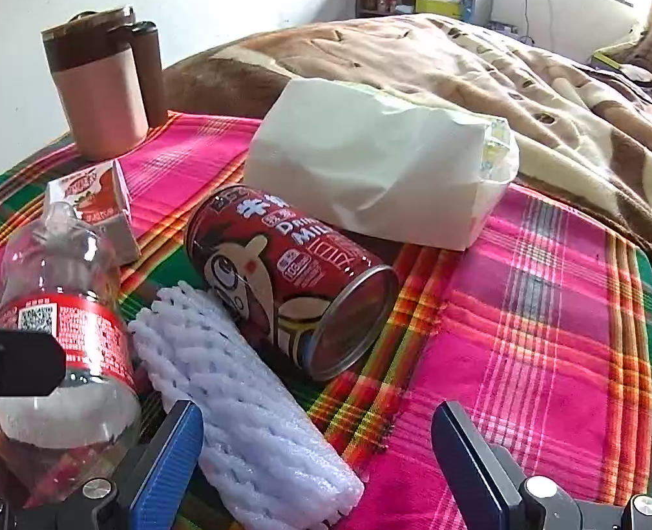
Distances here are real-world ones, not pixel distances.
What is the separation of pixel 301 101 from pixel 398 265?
111 mm

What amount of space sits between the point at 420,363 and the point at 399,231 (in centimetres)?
6.8

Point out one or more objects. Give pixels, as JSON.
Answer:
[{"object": "foam net", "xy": [252, 429]}]

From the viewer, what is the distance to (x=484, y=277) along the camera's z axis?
20.0 cm

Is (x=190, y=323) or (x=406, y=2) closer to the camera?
(x=190, y=323)

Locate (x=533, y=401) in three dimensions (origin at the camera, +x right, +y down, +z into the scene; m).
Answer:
(0.089, 0.055, 0.146)

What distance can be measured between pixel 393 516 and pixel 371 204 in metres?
0.14

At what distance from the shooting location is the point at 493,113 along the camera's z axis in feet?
1.75

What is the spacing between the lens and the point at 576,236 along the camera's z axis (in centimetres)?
23.2

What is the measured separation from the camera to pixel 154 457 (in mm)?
78

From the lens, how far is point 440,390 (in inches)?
5.95

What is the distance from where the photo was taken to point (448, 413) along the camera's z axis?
0.330ft

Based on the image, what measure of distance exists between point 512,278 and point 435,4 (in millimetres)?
2137

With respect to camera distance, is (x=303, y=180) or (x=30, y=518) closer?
(x=30, y=518)

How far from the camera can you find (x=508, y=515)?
0.06m

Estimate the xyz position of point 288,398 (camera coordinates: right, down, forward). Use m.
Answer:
(-0.012, 0.043, 0.123)

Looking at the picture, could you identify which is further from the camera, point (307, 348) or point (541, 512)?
point (307, 348)

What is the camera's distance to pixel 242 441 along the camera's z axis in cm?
11.0
